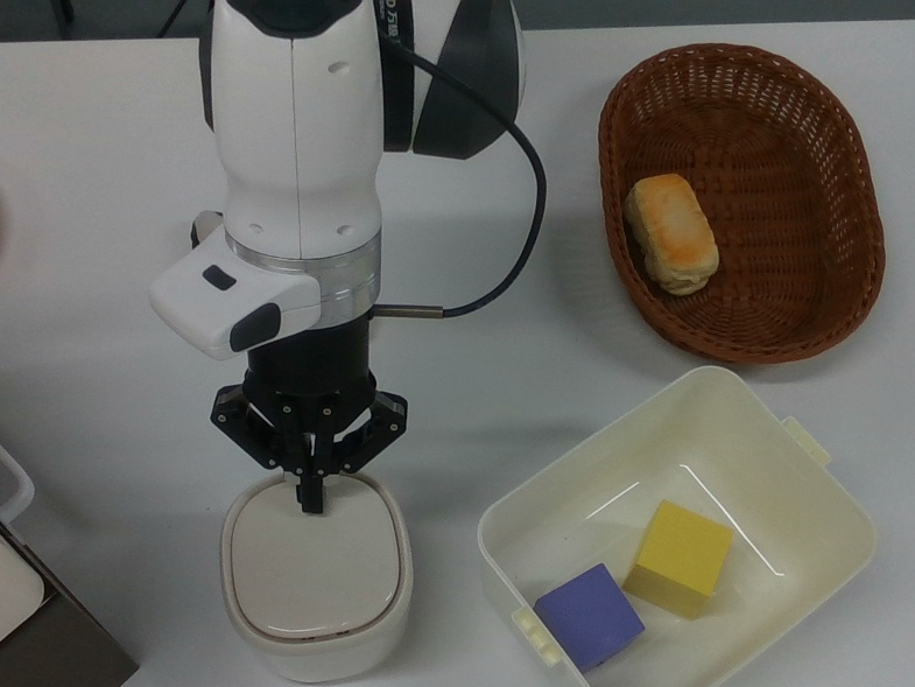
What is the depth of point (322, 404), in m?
0.65
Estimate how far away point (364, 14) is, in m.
0.49
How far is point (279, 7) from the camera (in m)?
0.48
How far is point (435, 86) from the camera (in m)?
0.57
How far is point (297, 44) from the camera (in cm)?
47.5
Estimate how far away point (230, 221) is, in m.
0.55
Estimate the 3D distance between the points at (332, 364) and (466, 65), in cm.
18.2
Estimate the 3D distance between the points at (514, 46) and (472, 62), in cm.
3.0
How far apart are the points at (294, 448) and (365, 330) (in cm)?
10.3
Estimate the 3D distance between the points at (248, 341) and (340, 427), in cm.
13.0
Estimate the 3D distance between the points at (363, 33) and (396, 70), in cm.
8.0
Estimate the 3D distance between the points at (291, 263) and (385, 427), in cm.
15.4
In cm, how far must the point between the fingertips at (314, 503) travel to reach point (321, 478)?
3.5
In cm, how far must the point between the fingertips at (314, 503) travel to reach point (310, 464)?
3.7
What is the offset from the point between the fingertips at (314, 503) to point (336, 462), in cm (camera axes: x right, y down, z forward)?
1.9, -3.0, -3.7
